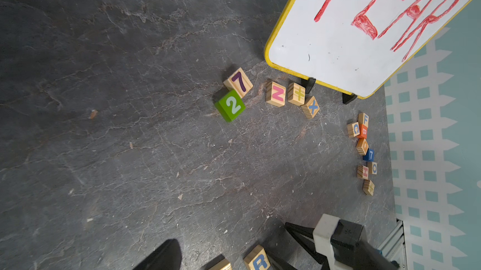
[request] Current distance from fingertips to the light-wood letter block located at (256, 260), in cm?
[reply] 20 centimetres
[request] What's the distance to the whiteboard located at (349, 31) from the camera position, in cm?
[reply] 29 centimetres
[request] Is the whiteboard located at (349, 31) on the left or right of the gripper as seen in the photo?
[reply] right
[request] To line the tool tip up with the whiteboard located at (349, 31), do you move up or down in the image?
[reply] up
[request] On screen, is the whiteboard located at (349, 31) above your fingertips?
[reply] yes
